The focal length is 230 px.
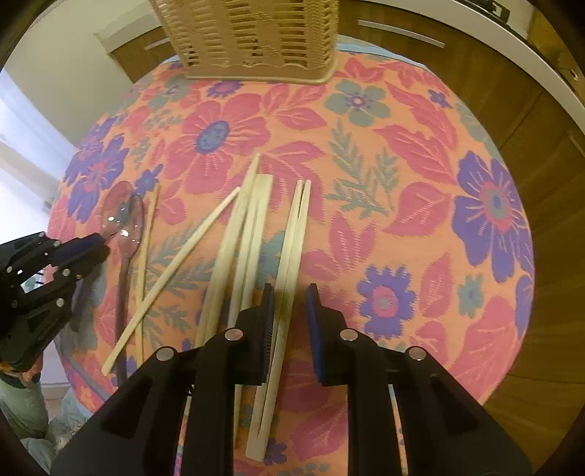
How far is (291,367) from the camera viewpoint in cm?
12.1

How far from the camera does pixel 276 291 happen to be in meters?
0.133

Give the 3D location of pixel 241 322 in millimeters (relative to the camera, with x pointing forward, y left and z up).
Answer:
(91, 21, -36)

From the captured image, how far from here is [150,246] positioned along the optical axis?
0.153 metres

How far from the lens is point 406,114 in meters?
0.164

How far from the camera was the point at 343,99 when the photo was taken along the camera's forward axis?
6.88 inches

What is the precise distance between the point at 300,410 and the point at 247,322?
0.261ft

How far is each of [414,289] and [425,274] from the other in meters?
0.013

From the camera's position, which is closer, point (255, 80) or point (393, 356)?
point (393, 356)

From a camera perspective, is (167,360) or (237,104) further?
(237,104)

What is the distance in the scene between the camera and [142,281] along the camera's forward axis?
0.471ft

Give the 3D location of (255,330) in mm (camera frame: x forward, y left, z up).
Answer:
(85, 14, -37)

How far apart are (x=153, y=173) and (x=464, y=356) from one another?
29.4 centimetres

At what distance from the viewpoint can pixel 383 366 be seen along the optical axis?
0.061 metres

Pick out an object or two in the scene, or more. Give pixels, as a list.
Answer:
- beige slotted utensil basket [252,33]

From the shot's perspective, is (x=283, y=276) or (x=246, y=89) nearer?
(x=283, y=276)

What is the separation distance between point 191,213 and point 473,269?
0.213 metres

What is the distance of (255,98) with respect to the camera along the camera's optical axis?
0.609 ft
